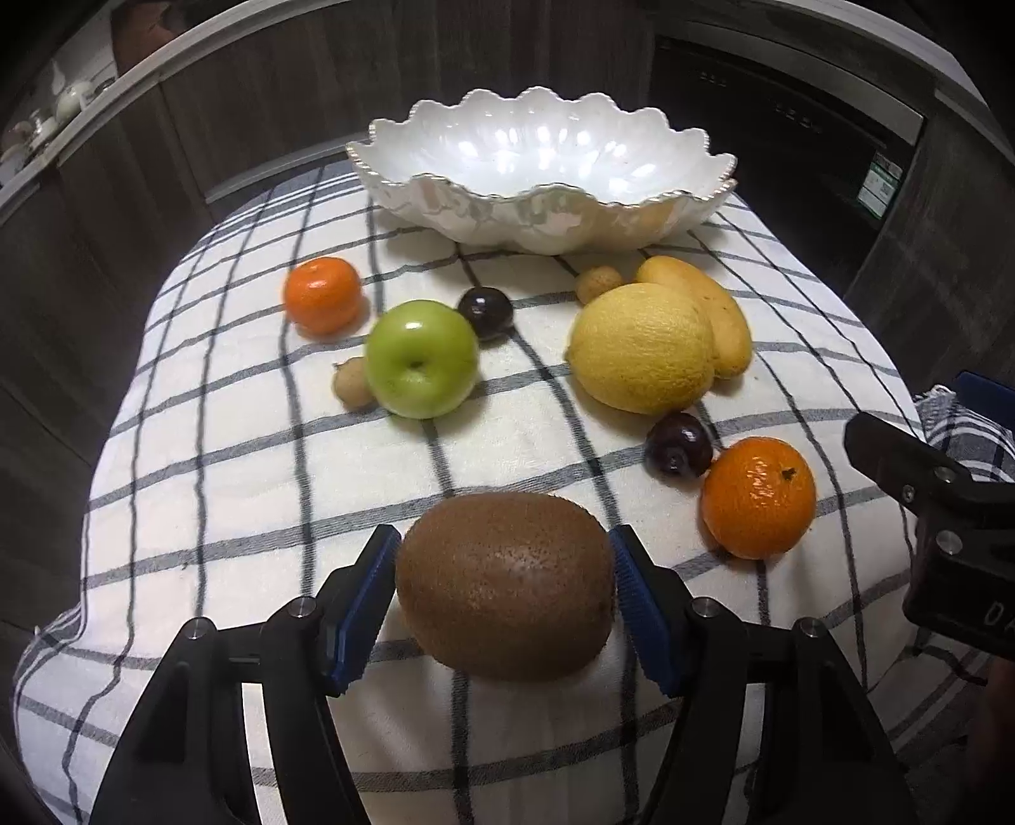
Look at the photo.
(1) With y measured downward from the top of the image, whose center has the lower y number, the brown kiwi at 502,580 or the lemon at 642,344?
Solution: the lemon
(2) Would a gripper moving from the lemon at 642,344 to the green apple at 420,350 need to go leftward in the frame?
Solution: yes
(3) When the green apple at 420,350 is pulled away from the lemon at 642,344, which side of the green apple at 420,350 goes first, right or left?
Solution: left
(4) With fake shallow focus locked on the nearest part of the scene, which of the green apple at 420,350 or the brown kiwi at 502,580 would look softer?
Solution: the green apple
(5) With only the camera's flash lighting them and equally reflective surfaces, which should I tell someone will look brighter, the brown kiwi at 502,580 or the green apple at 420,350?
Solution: the brown kiwi
